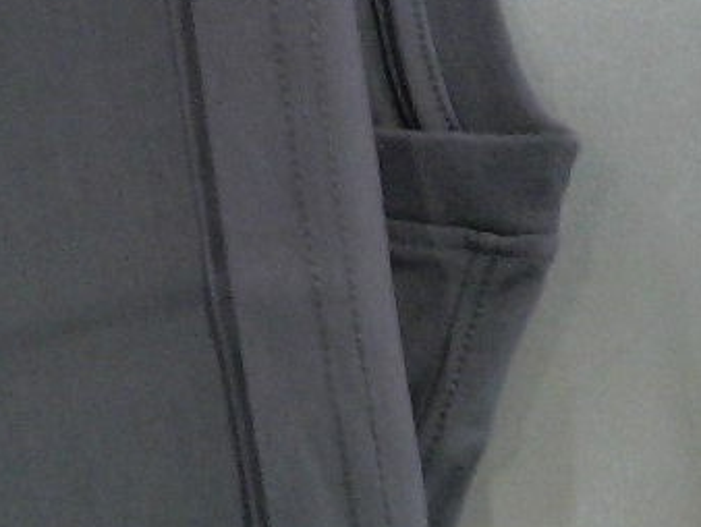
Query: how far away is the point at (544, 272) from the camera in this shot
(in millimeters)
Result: 182
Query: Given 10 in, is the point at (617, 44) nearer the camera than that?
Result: yep
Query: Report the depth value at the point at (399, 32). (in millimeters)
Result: 176
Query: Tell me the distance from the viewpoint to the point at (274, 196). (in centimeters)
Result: 17.5
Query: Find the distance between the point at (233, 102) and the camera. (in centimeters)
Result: 17.3
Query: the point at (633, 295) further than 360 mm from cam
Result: nope
